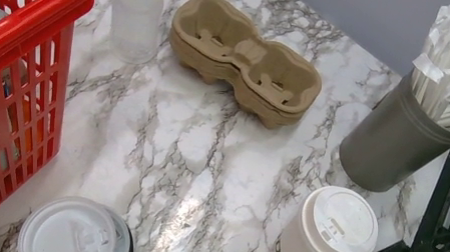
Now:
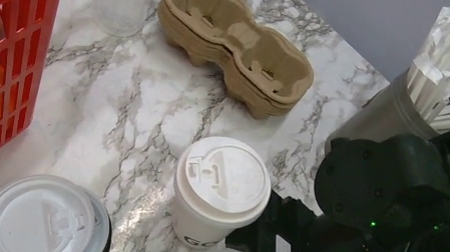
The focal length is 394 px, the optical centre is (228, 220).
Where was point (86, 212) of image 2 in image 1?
[109, 228]
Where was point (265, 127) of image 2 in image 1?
[278, 136]
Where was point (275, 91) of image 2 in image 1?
[284, 101]
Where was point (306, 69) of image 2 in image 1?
[313, 77]
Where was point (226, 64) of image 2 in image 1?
[235, 80]
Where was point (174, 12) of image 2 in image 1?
[183, 37]
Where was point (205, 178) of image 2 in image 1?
moved
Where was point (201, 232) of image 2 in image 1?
moved
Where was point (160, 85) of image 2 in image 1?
[175, 105]
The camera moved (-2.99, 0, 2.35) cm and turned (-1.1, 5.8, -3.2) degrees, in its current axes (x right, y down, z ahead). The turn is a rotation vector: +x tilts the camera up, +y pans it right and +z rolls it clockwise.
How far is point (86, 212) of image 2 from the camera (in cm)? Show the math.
Same point in image 1: (109, 228)
Lens distortion: small
Without the rotation = (109, 228) rotated by (1.1, -5.8, 3.2) degrees = (64, 213)
Shift in x = 64 - 86 = -22 px
Pixels from centre = 64 - 228 = -164 px
Depth = (focal length * move right - pixels from centre * move ahead) / shift = (394 * (-2.99) - (-164) * 2.35) / (-22) = (-1178.06 - (-385.4)) / (-22) = -792.66 / (-22) = 36.0 cm
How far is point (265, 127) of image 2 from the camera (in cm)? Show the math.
Same point in image 1: (278, 136)
Lens distortion: small
Without the rotation = (278, 136) rotated by (1.1, -5.8, 3.2) degrees = (243, 131)
Shift in x = 243 - 265 = -22 px
Pixels from centre = 243 - 228 = 15 px
Depth = (focal length * move right - pixels from centre * move ahead) / shift = (394 * (-2.99) - 15 * 2.35) / (-22) = (-1178.06 - 35.25) / (-22) = -1213.31 / (-22) = 55.2 cm
